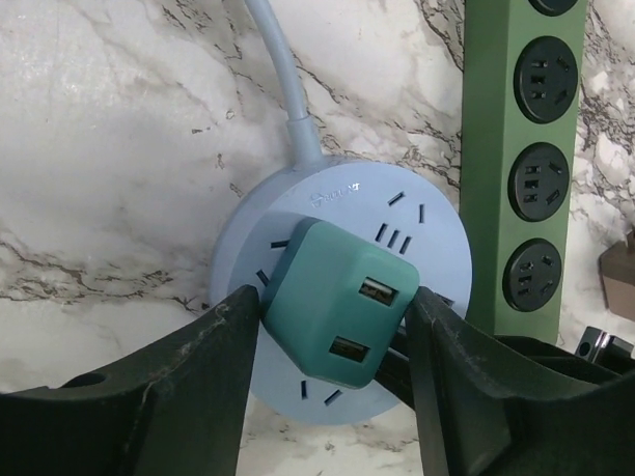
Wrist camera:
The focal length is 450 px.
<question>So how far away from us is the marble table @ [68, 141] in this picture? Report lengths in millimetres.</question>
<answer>~156mm</answer>
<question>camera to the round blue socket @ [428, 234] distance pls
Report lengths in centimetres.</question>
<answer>~18.0cm</answer>
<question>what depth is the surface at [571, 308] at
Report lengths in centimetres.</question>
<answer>~26.9cm</answer>
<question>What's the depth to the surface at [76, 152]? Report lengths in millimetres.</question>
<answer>~157mm</answer>
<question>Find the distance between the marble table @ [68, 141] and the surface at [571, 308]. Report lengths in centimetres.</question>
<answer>~27.8cm</answer>
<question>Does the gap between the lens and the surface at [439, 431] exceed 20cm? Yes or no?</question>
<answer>No</answer>
